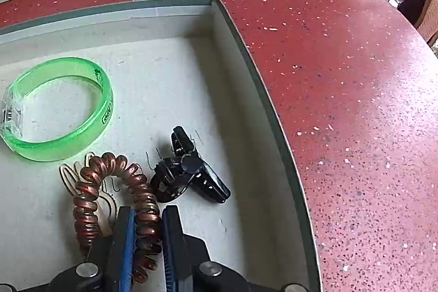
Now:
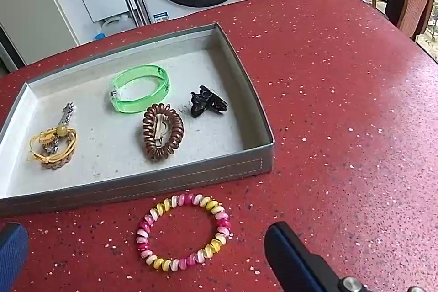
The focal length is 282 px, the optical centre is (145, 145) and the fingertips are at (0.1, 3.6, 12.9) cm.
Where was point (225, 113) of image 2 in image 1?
[224, 202]
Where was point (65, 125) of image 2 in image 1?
out of view
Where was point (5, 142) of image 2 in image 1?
out of view
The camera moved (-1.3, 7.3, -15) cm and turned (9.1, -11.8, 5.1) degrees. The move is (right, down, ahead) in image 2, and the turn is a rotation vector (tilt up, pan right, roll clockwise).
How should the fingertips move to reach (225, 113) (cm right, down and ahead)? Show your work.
In image 1: (224, 202)
Lens distortion: small
With the camera's turn undone = (224, 202) rotated by (-9.1, 11.8, -5.1) degrees = (305, 247)
Parallax in y = 247 - 113 = 134 px
Pixels from centre = 247 - 145 = 102 px
Depth = (focal length × move down - pixels from centre × move ahead) / parallax = (282 × 7.3 - 102 × (-15)) / 134 = (2058.6 - (-1530)) / 134 = 3588.6 / 134 = 26.8 cm
Right of the camera ≈ 7.9 cm
Down from the camera ≈ -3.2 cm
Offset = (right, down, depth) - fingertips = (7.9, -3.2, 26.8) - (0.1, 3.6, 12.9) = (7.8, -6.8, 13.9) cm
Between the fingers? no
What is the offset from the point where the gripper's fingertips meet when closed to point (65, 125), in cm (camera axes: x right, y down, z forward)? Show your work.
In image 1: out of view, so can't triangulate
Depth by eye ≈ 33.7 cm
Right of the camera ≈ -9.8 cm
Down from the camera ≈ -2.4 cm
Offset = (right, down, depth) - fingertips = (-9.8, -2.4, 33.7) - (0.1, 3.6, 12.9) = (-9.9, -6.0, 20.8) cm
Between the fingers? no
